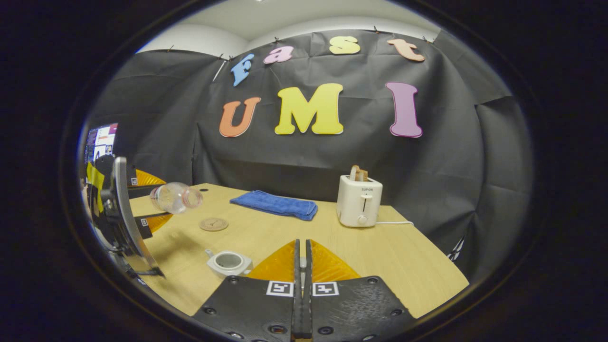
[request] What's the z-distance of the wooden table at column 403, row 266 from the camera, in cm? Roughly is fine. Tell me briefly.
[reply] The wooden table at column 403, row 266 appears at a camera distance of 22 centimeters.
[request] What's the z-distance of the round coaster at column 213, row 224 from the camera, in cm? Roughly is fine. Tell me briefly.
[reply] The round coaster at column 213, row 224 appears at a camera distance of 38 centimeters.
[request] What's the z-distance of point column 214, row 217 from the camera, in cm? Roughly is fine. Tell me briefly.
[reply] Point column 214, row 217 appears at a camera distance of 43 centimeters.
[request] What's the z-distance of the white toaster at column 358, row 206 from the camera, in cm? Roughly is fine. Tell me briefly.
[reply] The white toaster at column 358, row 206 appears at a camera distance of 44 centimeters.
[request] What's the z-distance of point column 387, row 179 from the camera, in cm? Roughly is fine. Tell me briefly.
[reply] Point column 387, row 179 appears at a camera distance of 61 centimeters.
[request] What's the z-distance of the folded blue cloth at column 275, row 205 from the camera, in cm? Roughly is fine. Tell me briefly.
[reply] The folded blue cloth at column 275, row 205 appears at a camera distance of 58 centimeters.
